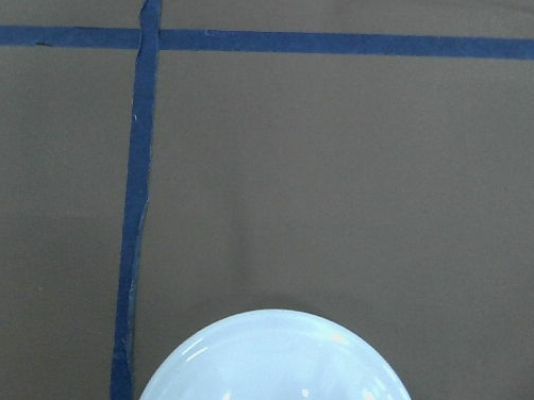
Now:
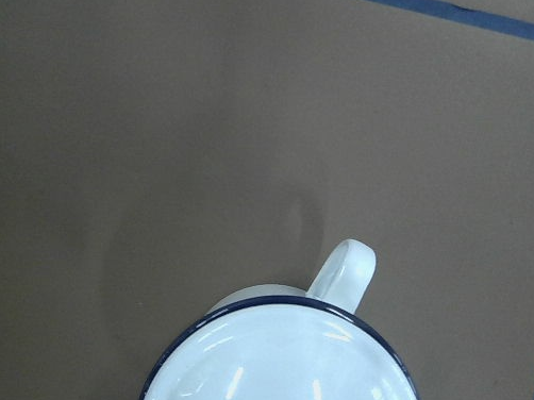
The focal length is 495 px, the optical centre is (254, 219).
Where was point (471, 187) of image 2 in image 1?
out of view
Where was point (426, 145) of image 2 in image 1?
out of view
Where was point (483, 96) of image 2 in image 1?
out of view
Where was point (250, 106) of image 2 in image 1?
out of view
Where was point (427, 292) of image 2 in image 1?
out of view
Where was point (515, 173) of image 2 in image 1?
out of view
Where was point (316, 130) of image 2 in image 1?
out of view
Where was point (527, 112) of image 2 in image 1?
out of view
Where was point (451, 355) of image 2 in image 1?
out of view
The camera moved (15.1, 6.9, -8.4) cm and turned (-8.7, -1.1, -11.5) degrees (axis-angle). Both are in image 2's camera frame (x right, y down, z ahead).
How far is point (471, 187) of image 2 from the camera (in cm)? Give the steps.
Same point in image 1: out of view, so can't triangulate
Depth by eye ≈ 28.2 cm
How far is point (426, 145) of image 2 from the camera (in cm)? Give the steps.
Same point in image 1: out of view, so can't triangulate
Depth by eye ≈ 28.3 cm
